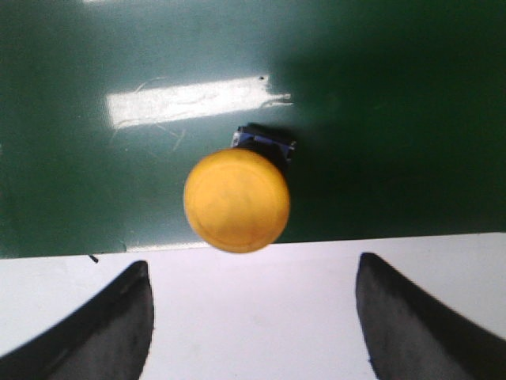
the yellow button less than 0.66 inches from the end effector fingertips
No.

